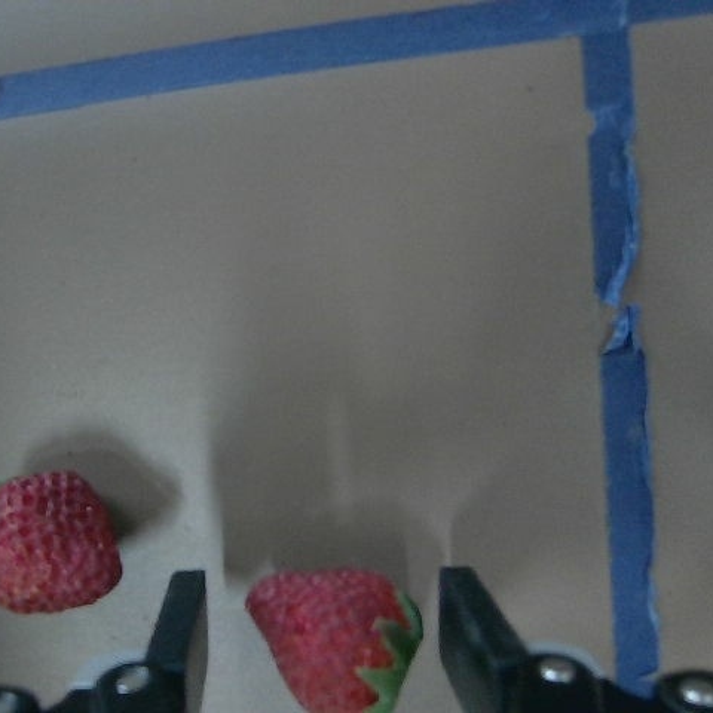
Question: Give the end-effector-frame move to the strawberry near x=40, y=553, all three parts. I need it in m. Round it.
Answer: left 0.06, up 0.02, back 0.01

